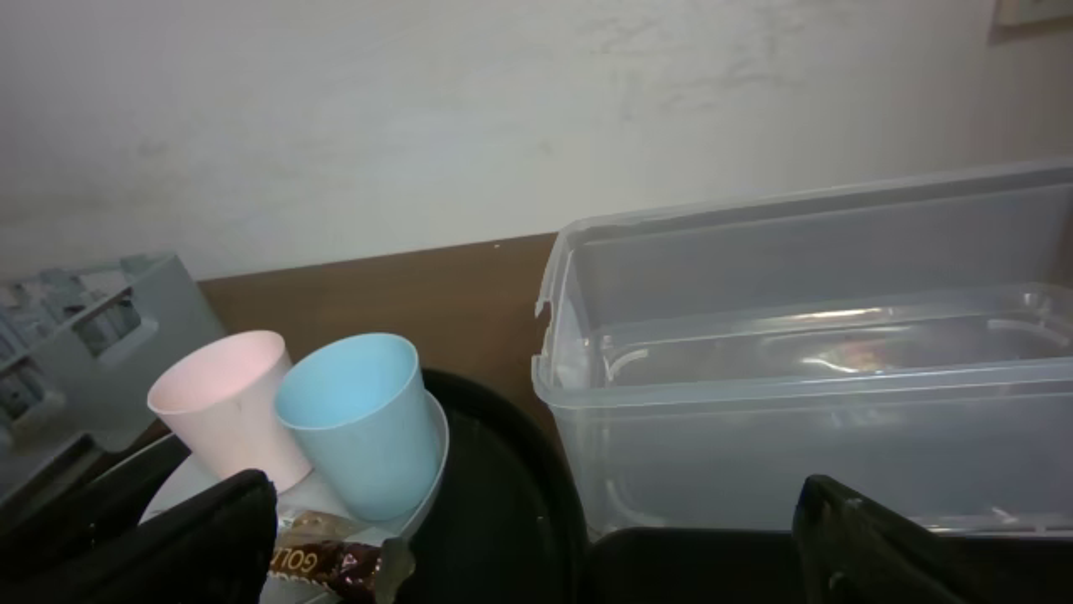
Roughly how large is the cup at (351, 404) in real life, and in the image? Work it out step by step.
Physical size ≈ 9.9 cm
Opposite edges: (337, 343), (378, 518)
Size in pixels = √((378 - 337)² + (518 - 343)²) = 180 px
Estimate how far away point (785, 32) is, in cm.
50.7
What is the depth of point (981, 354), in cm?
33.1
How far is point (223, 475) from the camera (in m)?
0.32
